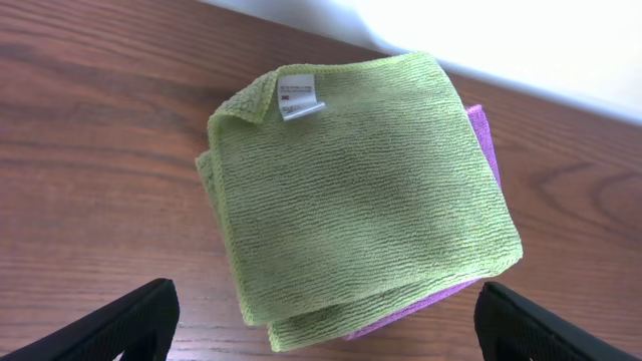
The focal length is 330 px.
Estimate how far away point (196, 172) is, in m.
0.26
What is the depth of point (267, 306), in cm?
14.9
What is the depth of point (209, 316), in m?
0.25
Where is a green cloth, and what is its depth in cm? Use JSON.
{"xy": [357, 200], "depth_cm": 16.1}
